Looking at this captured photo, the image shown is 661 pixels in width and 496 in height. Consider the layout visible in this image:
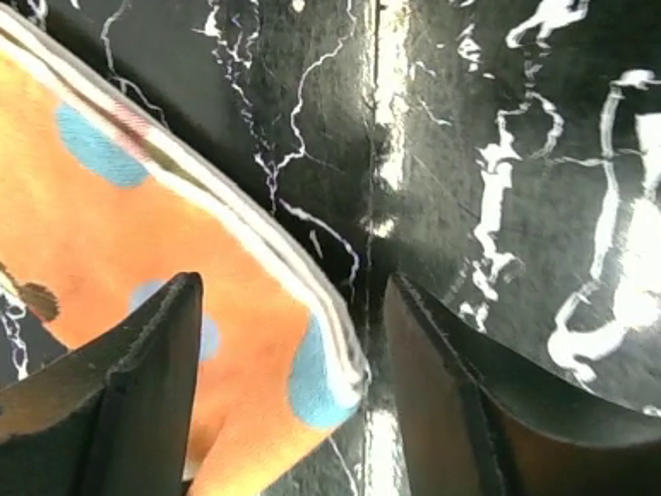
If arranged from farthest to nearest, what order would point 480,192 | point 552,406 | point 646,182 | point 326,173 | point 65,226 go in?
point 65,226 > point 326,173 > point 480,192 > point 646,182 > point 552,406

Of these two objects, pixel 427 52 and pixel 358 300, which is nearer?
pixel 427 52

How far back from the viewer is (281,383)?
0.24 m

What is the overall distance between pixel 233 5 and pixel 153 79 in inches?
1.94

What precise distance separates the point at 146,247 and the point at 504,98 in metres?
0.15

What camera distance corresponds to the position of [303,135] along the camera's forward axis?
243mm

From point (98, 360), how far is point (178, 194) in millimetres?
163

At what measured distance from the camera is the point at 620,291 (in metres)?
0.22

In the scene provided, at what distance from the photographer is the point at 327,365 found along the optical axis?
22.3 cm

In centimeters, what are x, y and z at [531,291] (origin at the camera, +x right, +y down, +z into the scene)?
(6.8, 1.4, 23.1)

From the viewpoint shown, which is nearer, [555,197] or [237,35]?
[555,197]

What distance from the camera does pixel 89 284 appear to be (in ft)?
0.98

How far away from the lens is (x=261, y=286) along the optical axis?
0.816ft

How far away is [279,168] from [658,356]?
14.4 cm

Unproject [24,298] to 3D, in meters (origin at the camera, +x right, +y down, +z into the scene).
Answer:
(-0.147, 0.024, 0.318)

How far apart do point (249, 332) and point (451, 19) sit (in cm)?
13.4

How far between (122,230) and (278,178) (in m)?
0.07

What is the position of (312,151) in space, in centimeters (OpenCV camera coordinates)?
(-0.7, -3.6, 24.4)

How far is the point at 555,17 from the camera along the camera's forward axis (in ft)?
0.63

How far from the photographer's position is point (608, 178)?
0.676 feet

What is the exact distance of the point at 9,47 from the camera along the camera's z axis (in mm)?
255

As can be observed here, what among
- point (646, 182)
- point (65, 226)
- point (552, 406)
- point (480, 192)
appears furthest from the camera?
point (65, 226)

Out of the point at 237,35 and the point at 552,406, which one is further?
the point at 237,35
